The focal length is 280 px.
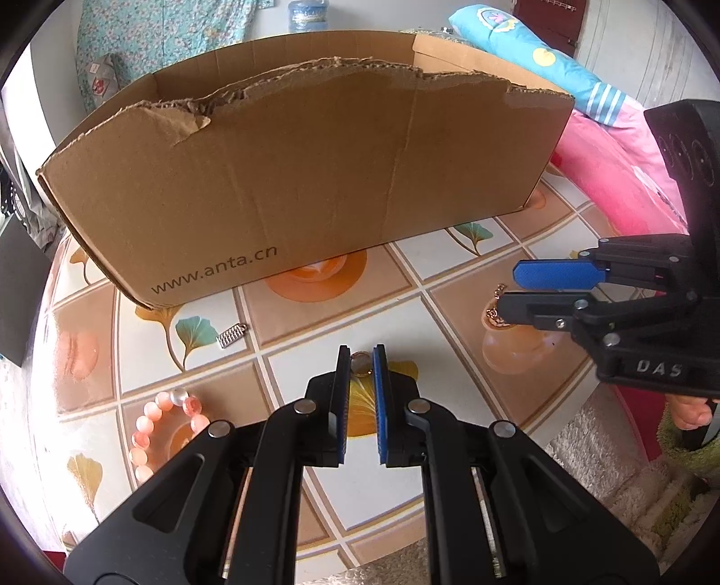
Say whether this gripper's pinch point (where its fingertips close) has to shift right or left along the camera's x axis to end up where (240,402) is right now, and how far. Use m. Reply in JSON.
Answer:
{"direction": "left", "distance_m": 0.058}

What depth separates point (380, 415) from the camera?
0.078m

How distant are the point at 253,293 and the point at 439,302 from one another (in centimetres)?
10.5

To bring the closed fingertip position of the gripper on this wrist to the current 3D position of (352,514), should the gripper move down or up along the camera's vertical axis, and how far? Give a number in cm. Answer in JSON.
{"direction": "down", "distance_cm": 6.3}

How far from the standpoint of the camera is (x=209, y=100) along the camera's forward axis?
6.4 centimetres

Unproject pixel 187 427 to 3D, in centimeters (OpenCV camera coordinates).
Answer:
(-8.5, 6.9, 10.3)

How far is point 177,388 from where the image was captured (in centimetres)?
11.4

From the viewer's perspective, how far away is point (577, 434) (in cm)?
10.8

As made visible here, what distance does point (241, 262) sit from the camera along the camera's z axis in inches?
5.33

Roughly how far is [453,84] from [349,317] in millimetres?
124

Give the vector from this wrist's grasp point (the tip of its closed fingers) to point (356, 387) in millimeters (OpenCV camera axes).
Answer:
(-2, 12, -7)

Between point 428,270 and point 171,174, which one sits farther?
point 428,270

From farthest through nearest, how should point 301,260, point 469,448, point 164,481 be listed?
1. point 301,260
2. point 469,448
3. point 164,481

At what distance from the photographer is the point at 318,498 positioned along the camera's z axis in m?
0.093

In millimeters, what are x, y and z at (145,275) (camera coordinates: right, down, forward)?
(-112, -6, 110)

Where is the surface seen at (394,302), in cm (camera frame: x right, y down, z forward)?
(1.8, 0.9, 15.1)

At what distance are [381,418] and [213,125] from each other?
0.110 m

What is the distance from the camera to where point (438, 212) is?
16.5 centimetres

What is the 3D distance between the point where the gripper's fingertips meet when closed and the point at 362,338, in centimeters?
1.2

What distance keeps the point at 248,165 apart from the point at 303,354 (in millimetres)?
90

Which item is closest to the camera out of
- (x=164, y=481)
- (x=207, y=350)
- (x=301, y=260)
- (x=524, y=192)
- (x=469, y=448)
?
(x=164, y=481)

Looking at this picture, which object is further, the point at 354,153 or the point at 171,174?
the point at 354,153

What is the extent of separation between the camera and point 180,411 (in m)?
0.107

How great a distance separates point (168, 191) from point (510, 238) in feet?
0.698

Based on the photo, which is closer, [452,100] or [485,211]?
[452,100]

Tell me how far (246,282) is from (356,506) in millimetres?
131

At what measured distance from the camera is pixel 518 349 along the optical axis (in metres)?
0.136
